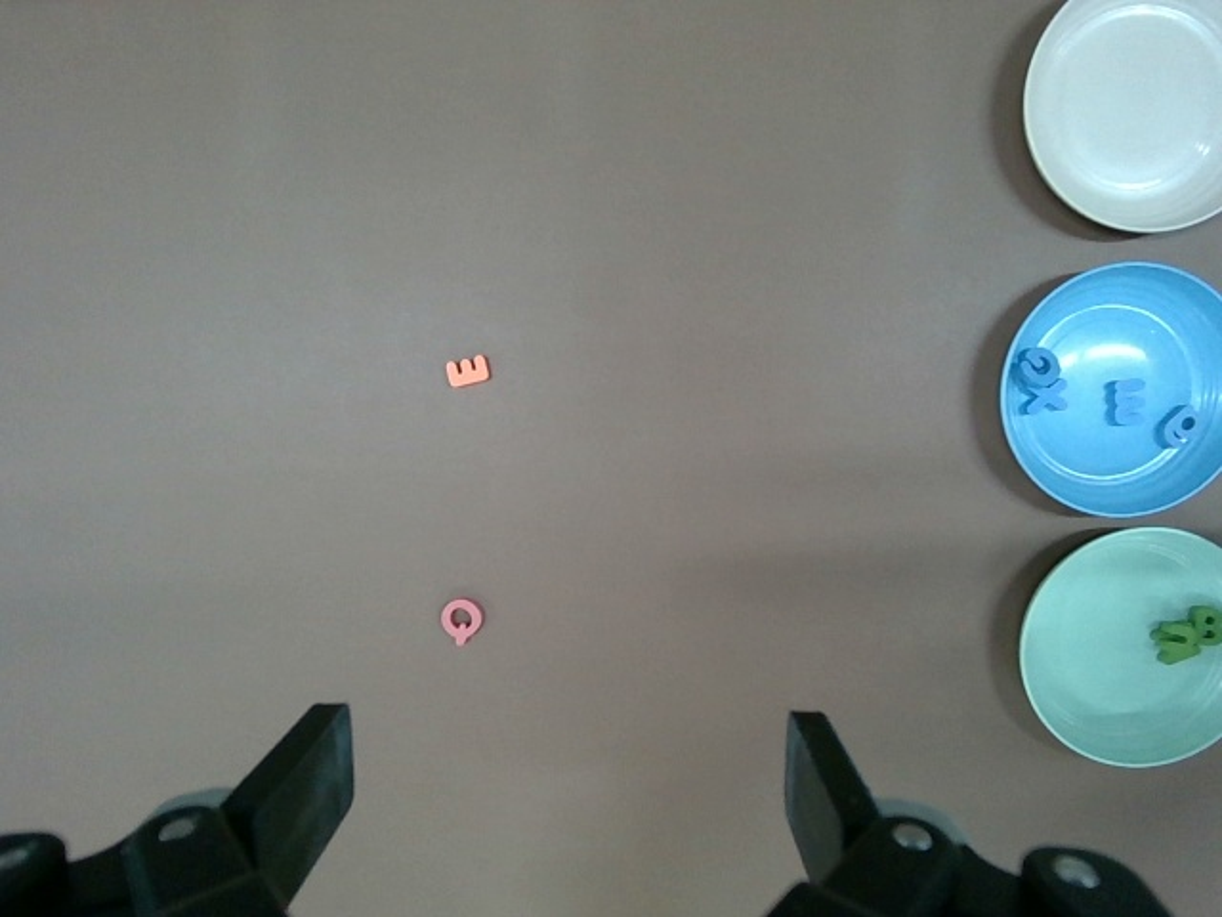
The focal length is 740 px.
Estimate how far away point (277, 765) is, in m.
0.13
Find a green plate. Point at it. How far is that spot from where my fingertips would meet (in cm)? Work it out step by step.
Where the fingertips would meet: at (570, 746), depth: about 16.4 cm
Green plate: at (1133, 648), depth: about 61.2 cm
Forward = object depth - fingertip depth = 61.2 - 16.4 = 44.8 cm
Right of the fingertips: about 44.1 cm
Down from the fingertips: about 8.9 cm
Straight-line distance = sqrt(forward^2 + right^2 + down^2) = sqrt(44.8^2 + 44.1^2 + 8.9^2) = 63.5 cm
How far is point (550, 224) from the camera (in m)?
0.59
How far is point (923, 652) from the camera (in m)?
0.62
